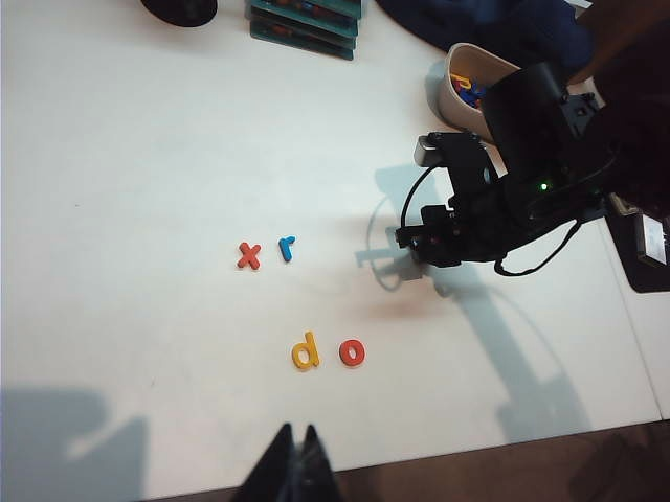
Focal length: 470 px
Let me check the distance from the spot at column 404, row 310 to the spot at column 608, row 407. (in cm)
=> Around 26.9 cm, point to point.
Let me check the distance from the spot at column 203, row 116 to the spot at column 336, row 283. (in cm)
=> Around 22.1 cm, point to point.
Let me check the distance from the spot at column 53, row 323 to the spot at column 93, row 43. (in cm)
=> Around 28.6 cm, point to point.
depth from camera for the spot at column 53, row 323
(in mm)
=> 371 mm from the camera.
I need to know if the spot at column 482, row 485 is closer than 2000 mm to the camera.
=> yes
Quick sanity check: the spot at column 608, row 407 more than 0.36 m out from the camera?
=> yes
